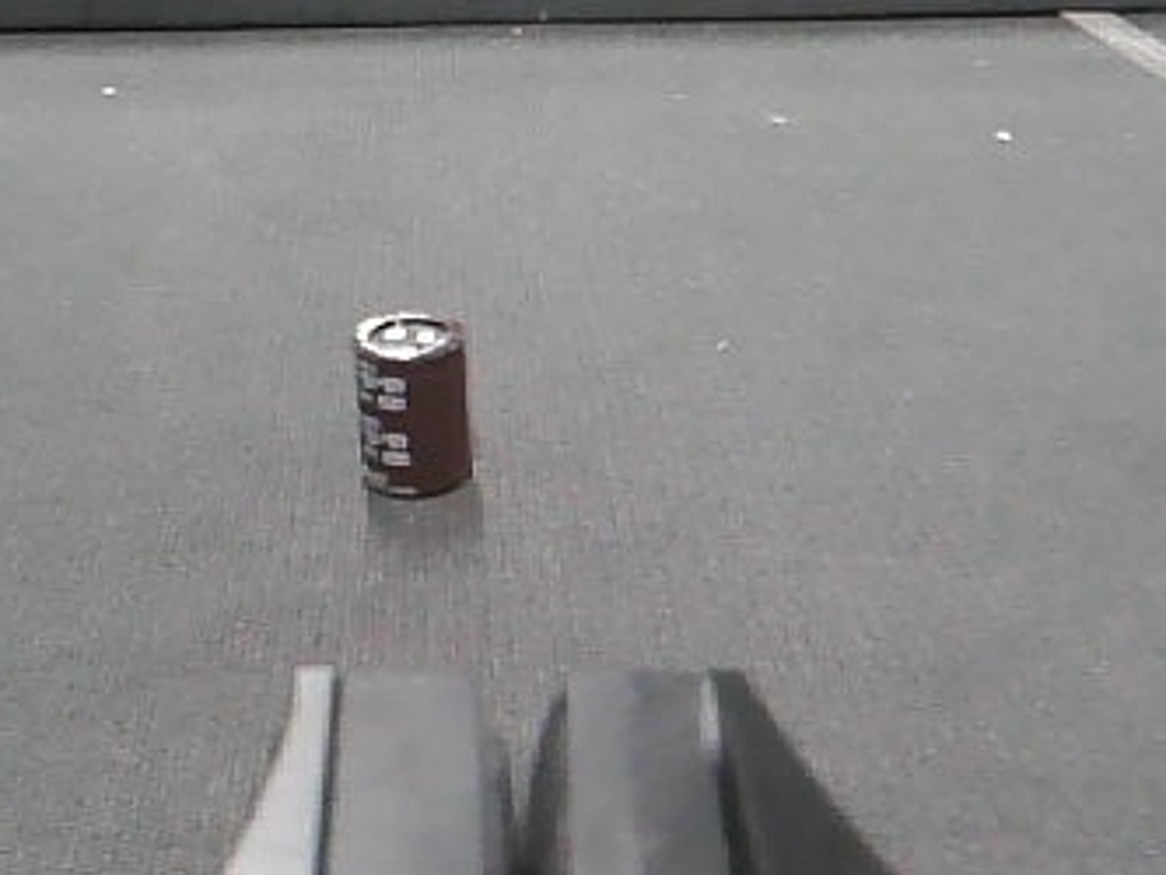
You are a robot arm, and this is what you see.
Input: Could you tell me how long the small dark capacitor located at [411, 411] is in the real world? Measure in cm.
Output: 4.9
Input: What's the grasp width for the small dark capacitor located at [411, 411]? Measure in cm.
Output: 2.8
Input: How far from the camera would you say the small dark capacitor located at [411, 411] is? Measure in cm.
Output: 43.9
